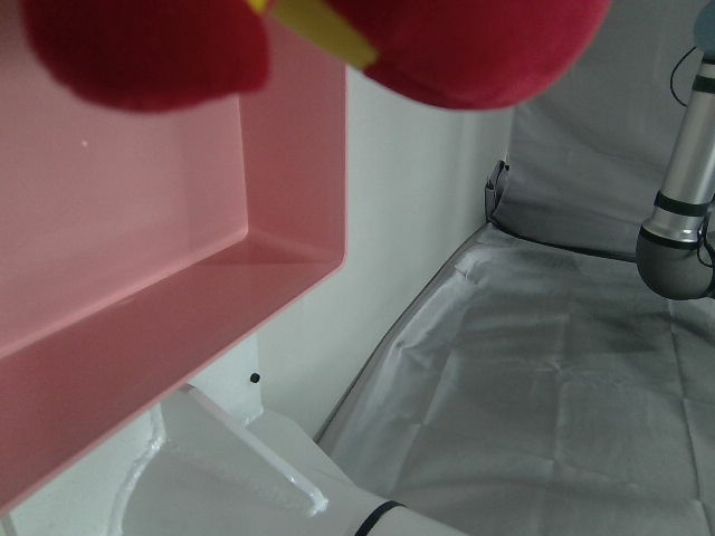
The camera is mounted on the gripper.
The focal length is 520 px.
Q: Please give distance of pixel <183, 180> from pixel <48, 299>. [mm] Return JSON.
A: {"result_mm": 131}
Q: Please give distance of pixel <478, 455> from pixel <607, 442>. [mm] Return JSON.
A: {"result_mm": 191}
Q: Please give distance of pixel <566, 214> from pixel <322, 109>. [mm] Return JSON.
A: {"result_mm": 1160}
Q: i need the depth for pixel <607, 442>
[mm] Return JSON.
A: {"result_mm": 733}
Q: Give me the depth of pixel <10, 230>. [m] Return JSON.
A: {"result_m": 0.294}
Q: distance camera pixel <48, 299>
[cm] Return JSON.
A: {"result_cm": 32.3}
